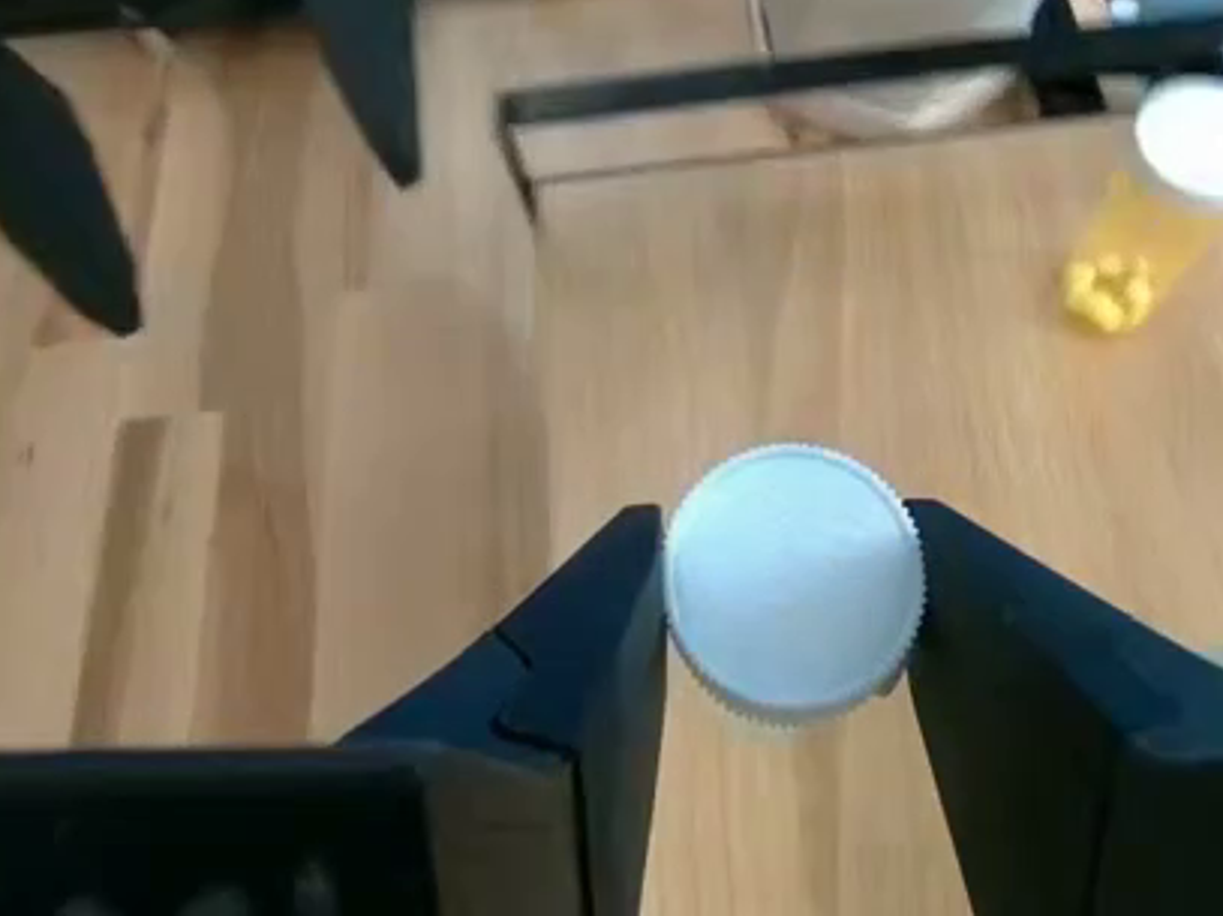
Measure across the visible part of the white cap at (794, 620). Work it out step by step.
Physical size ≈ 2.7 cm
Endpoints: (794, 445), (794, 722)
Apparent size = 722 - 445 = 277 px
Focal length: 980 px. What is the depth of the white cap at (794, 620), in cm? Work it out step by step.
Depth = focal length * physical size / apparent size = 980 * 2.7 / 277 = 9.6 cm
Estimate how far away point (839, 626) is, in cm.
9.1
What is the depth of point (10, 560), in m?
0.377
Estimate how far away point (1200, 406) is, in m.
0.225
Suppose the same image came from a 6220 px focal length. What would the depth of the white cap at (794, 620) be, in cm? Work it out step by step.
Depth = focal length * physical size / apparent size = 6220 * 2.7 / 277 = 60.6 cm
